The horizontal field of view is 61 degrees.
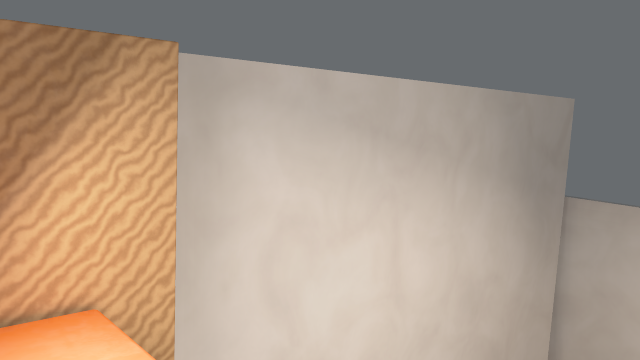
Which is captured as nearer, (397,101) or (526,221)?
(397,101)

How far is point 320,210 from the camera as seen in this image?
6.989 feet

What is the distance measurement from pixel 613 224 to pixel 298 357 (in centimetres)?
236.2

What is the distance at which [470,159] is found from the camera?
278.0 cm

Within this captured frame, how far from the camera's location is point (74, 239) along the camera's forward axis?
1.268 meters

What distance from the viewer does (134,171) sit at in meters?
1.344

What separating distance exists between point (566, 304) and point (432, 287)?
59.39 inches

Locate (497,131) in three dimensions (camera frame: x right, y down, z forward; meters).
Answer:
(0.961, -0.263, 2.918)

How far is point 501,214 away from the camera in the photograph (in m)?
3.054

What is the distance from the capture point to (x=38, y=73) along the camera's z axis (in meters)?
1.174

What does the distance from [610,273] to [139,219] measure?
3150 mm

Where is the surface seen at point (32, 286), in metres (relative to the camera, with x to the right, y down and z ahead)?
(-0.651, 0.241, 1.220)

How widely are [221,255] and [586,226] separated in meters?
2.690

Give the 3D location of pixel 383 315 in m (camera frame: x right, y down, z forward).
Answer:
(0.291, 0.621, 2.471)

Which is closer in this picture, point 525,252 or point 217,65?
point 217,65

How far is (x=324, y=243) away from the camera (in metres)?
2.167

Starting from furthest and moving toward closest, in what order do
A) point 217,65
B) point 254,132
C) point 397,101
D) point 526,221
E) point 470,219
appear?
point 526,221
point 470,219
point 397,101
point 254,132
point 217,65

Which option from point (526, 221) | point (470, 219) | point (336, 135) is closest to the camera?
point (336, 135)

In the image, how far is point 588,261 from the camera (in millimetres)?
3544

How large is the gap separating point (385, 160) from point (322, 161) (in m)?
0.367

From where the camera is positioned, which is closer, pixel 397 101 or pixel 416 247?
pixel 397 101

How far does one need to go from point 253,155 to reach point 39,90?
811 mm

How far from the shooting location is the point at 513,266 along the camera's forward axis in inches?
126.85
